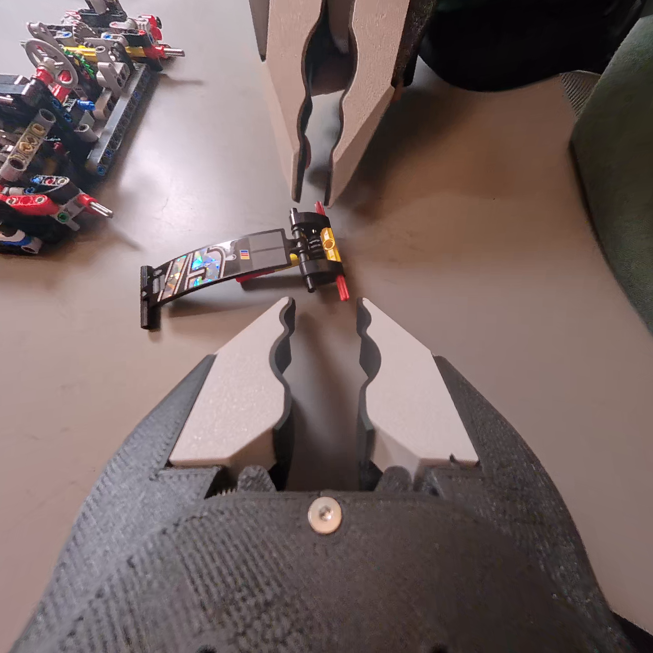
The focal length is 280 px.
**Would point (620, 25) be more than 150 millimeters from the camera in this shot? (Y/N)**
Y.

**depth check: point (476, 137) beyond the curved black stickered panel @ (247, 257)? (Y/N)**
Y.

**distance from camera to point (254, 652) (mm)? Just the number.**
37

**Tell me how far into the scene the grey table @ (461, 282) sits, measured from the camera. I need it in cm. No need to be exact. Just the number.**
17

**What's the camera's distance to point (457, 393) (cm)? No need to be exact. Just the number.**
8

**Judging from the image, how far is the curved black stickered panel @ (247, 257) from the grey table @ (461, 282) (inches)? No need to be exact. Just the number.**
5

